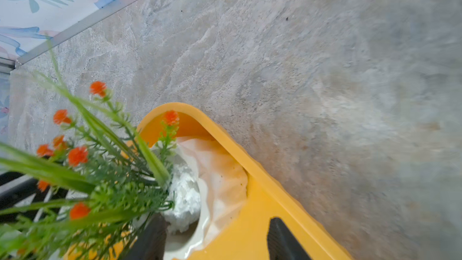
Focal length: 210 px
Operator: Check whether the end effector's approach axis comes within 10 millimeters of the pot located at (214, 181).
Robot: no
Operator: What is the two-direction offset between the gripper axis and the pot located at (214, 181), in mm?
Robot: 4 millimeters to the left; 22 millimeters down
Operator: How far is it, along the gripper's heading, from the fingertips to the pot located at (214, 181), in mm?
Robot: around 50 millimeters
